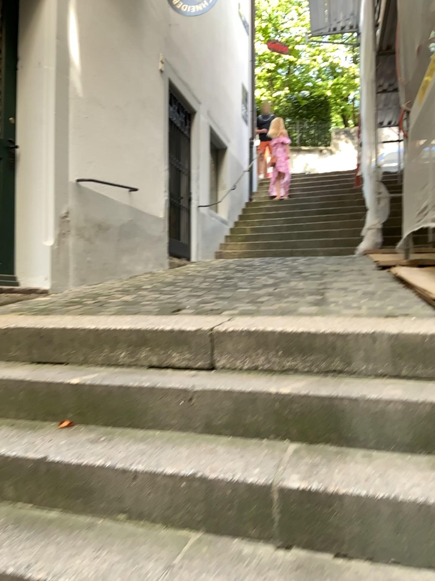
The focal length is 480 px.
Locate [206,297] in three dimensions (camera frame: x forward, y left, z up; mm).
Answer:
(2871, 73, -50)

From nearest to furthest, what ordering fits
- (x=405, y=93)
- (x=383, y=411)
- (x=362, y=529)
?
(x=362, y=529), (x=383, y=411), (x=405, y=93)

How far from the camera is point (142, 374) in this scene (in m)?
1.78

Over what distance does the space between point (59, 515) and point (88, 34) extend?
13.2 feet

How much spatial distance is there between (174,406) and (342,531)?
0.68 metres

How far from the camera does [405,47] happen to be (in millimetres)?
3832

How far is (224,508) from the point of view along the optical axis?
1.30 meters

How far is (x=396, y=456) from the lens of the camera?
1408 mm

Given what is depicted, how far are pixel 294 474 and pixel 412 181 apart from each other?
125 inches

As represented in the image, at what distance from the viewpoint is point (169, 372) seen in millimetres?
1812

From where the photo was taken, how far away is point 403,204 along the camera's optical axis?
404 centimetres

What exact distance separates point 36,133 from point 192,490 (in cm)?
316

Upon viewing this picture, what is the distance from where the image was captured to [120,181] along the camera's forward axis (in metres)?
4.69

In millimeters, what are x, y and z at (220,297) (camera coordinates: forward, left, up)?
(2840, -8, -50)

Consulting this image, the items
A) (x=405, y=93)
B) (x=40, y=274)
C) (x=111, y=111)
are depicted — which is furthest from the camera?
(x=111, y=111)

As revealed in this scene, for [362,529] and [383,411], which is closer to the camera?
[362,529]

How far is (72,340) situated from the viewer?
2.10 metres

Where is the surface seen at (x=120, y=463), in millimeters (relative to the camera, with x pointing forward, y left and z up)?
(1419, 289, -510)

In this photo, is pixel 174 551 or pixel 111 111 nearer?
pixel 174 551

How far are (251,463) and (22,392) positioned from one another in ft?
3.22

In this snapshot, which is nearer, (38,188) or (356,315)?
(356,315)

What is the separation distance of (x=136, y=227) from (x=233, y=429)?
366 cm

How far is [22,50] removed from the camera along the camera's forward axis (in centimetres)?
366
